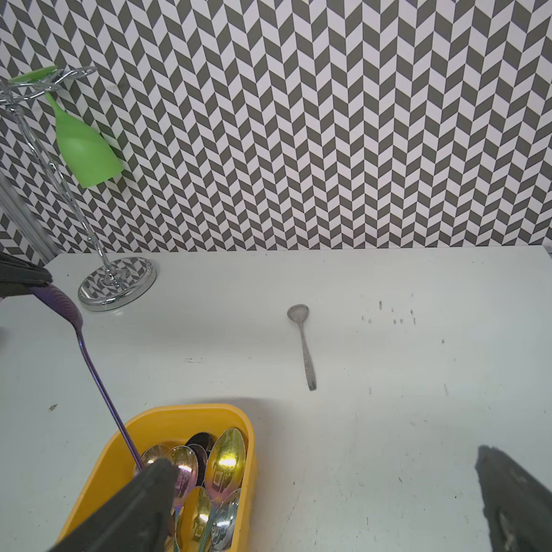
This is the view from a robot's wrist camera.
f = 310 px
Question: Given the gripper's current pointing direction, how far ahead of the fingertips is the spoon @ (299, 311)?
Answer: That'd be 393mm.

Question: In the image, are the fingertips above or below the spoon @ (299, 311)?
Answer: In the image, the fingertips are below the spoon @ (299, 311).

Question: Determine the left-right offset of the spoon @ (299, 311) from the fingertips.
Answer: It comes to 20mm left.

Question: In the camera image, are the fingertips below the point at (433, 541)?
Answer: No.

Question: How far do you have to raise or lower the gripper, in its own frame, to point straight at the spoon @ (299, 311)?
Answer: Go 180mm down.

